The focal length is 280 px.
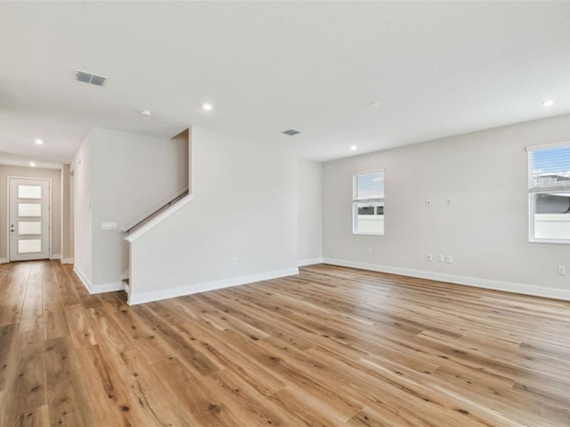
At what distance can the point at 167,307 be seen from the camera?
389 centimetres

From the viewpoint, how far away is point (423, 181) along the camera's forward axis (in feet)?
18.0

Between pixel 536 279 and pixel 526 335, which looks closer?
pixel 526 335

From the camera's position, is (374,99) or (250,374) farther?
(374,99)

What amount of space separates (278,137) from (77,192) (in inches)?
182

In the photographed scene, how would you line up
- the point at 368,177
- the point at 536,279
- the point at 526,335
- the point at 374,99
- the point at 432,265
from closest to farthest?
the point at 526,335 < the point at 374,99 < the point at 536,279 < the point at 432,265 < the point at 368,177

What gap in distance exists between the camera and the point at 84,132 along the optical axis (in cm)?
498

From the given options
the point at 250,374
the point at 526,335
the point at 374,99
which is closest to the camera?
the point at 250,374

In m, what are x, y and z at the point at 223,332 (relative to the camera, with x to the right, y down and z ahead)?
(-0.64, 1.25, 2.98)

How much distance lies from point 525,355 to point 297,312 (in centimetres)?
229

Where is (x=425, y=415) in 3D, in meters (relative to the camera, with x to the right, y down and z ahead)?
(0.86, 1.22, 1.65)

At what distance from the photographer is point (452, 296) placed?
13.7ft

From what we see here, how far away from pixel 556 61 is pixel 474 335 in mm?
2813

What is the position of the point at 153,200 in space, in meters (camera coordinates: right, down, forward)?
(-2.40, -0.23, 5.23)

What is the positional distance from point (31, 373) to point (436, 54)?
4298mm

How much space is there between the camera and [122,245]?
489 cm

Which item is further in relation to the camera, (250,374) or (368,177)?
(368,177)

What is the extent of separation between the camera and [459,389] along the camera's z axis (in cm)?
190

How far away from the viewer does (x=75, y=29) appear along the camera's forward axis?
88.5 inches

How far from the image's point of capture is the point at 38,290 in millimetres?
4899

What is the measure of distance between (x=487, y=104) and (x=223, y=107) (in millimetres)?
3532

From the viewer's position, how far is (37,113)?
4.06 metres

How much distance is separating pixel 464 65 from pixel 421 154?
3058 millimetres
